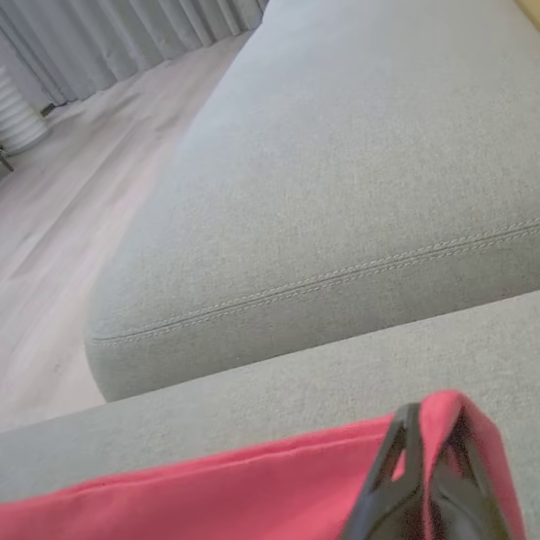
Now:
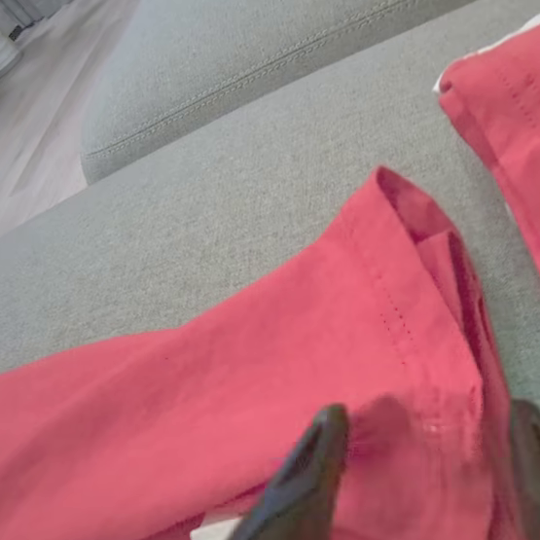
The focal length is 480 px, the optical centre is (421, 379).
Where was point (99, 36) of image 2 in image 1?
[129, 129]
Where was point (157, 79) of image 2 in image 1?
[179, 276]
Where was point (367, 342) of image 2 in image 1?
out of view
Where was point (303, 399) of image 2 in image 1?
out of view
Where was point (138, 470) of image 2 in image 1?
out of view
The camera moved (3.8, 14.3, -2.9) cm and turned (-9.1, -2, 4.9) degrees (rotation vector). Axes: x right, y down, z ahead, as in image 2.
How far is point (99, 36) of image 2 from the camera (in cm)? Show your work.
Same point in image 1: (129, 129)
Lens distortion: too large to triangulate
Depth ≈ 199.5 cm
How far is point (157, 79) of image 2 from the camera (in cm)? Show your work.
Same point in image 1: (179, 276)
Lens distortion: too large to triangulate
Depth ≈ 44.3 cm
